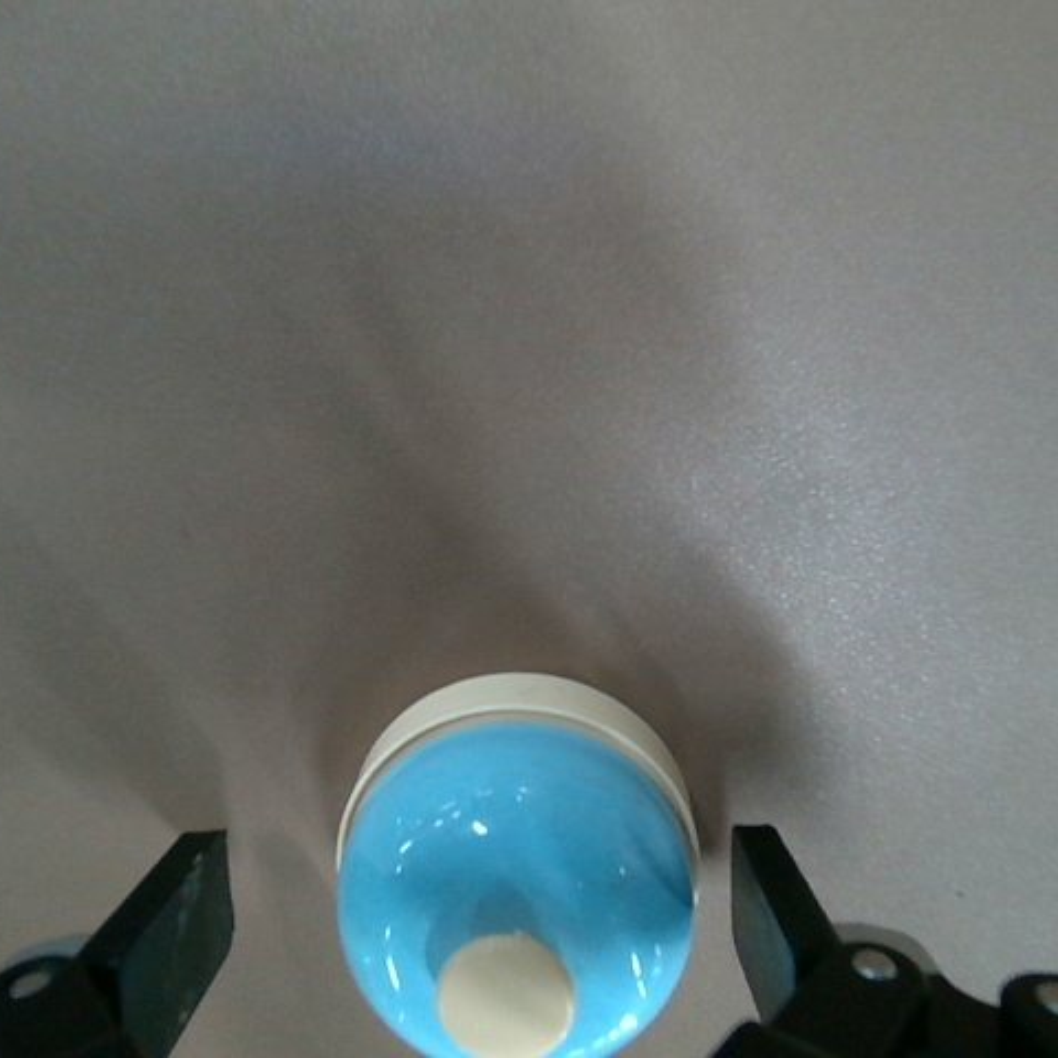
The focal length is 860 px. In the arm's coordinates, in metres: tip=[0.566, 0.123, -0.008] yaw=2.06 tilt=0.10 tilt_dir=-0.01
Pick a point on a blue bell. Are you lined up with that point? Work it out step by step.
Blue bell: pixel (521, 891)
Going straight down, the gripper lands at: (480, 842)
Offset right in the image ~ 0.011 m
Offset up in the image ~ 0.016 m (as if seen from straight overhead; perspective puts the point's pixel below the landing spot)
Image right, in the arm's axes = (cos(yaw), sin(yaw)) = (cos(2.06), sin(2.06)) = (-0.470, 0.883)
Image up, in the arm's axes = (-sin(yaw), cos(yaw)) = (-0.883, -0.470)
Move = offset right * image right + offset up * image up = 0.011 * (-0.470, 0.883) + 0.016 * (-0.883, -0.470) = (-0.019, 0.002) m
Target = tip + move = (0.566, 0.123) + (-0.019, 0.002) = (0.547, 0.125) m
Distance to move = sqrt((-0.019)**2 + 0.002**2) = 0.019 m
Lined up (within 0.02 m)? 0.019 < 0.02, so yes
